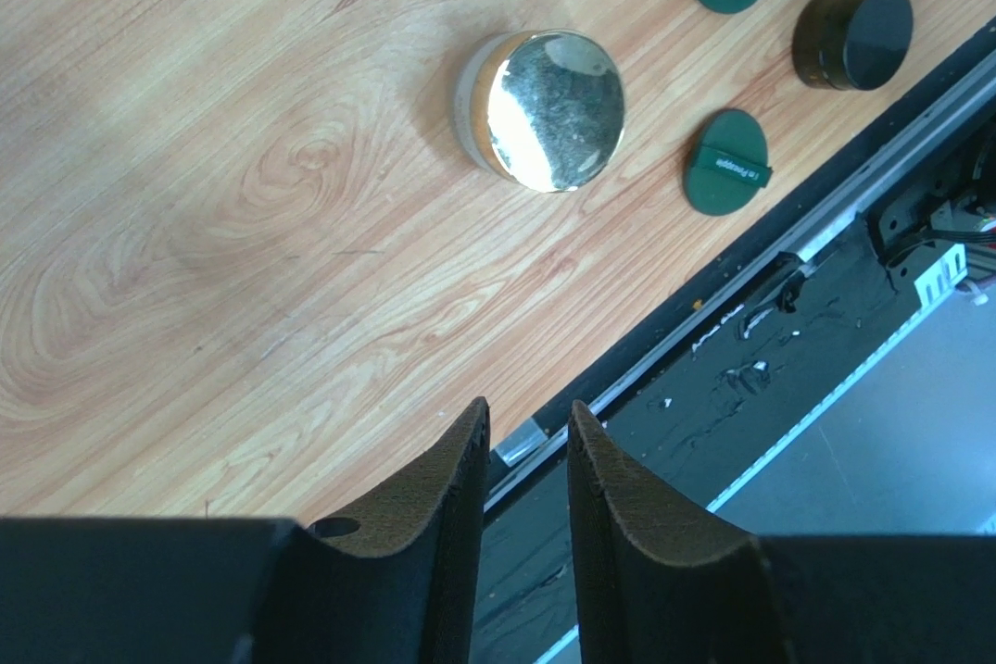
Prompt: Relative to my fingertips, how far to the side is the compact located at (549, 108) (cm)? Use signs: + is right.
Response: 0.6

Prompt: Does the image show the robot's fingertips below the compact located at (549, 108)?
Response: yes

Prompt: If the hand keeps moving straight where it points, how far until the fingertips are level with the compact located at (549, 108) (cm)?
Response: 11.4

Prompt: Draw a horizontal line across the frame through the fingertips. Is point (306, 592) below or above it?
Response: below

